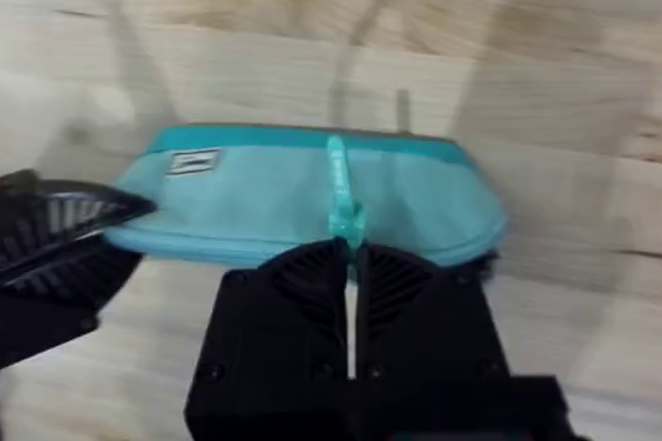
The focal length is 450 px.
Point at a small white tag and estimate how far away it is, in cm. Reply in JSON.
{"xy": [190, 162], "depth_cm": 27.8}
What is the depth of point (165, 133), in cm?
30.4
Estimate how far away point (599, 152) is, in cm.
27.4
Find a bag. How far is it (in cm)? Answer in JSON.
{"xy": [260, 190], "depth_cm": 25.4}
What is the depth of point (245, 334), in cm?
12.7
